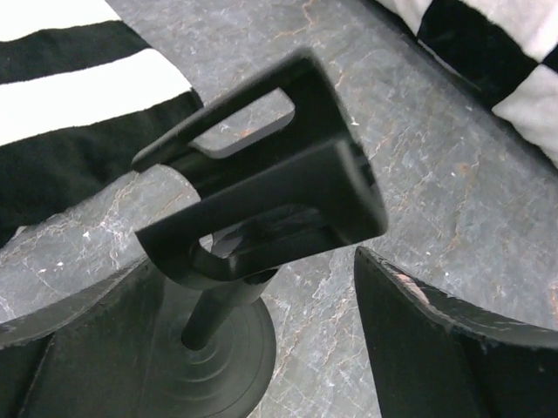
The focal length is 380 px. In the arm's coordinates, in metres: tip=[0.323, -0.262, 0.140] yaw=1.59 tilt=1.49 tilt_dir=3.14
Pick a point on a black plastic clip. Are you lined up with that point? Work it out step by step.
Black plastic clip: at (316, 221)
Going straight down, the gripper lands at: (212, 335)
Offset right in the picture ≈ -0.001 m
Offset up in the picture ≈ -0.021 m (measured parallel to the ground, though from here the point appears above the landing spot)
Picture right, in the arm's axes = (cos(yaw), sin(yaw)) = (cos(1.59), sin(1.59)) = (-0.019, 1.000)
Picture up, in the arm's axes = (-sin(yaw), cos(yaw)) = (-1.000, -0.019)
Move = offset right * picture right + offset up * picture up = -0.001 * (-0.019, 1.000) + (-0.021) * (-1.000, -0.019) = (0.021, -0.001) m
New position = tip + move = (0.323, -0.262) + (0.021, -0.001) = (0.344, -0.263) m
Distance to move = sqrt(0.021^2 + (-0.001)^2) = 0.021 m
Lined up (within 0.02 m)? 0.021 >= 0.02, so no
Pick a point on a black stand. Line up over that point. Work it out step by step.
Black stand: at (300, 163)
Going straight down, the gripper lands at: (212, 335)
Offset right in the picture ≈ -0.010 m (measured parallel to the ground, though from here the point appears right of the landing spot)
Offset up in the picture ≈ -0.016 m (measured parallel to the ground, though from here the point appears above the landing spot)
Picture right, in the arm's axes = (cos(yaw), sin(yaw)) = (cos(1.59), sin(1.59)) = (-0.019, 1.000)
Picture up, in the arm's axes = (-sin(yaw), cos(yaw)) = (-1.000, -0.019)
Move = offset right * picture right + offset up * picture up = -0.010 * (-0.019, 1.000) + (-0.016) * (-1.000, -0.019) = (0.016, -0.010) m
New position = tip + move = (0.323, -0.262) + (0.016, -0.010) = (0.339, -0.272) m
Distance to move = sqrt(0.016^2 + (-0.010)^2) = 0.019 m
Lined up before the move (within 0.02 m)? 0.019 < 0.02, so yes
